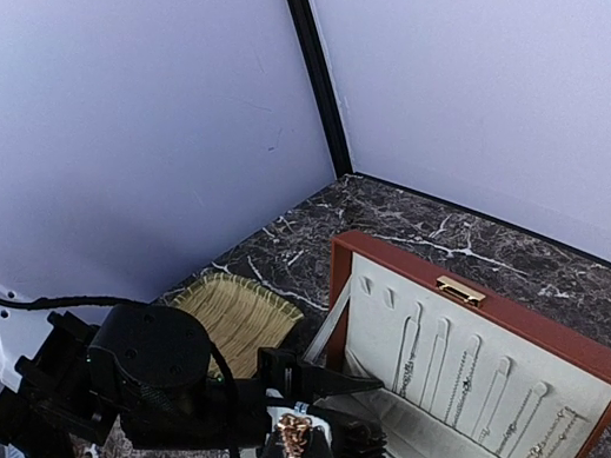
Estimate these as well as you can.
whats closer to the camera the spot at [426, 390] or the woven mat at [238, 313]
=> The spot at [426, 390]
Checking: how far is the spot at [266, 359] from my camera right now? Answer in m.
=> ~0.302 m
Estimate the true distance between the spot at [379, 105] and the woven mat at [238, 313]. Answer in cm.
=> ~45.4 cm
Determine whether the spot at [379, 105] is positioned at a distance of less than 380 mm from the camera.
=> No
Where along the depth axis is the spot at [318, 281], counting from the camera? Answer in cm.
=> ~60.3 cm
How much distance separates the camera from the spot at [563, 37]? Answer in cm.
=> ~39.0 cm
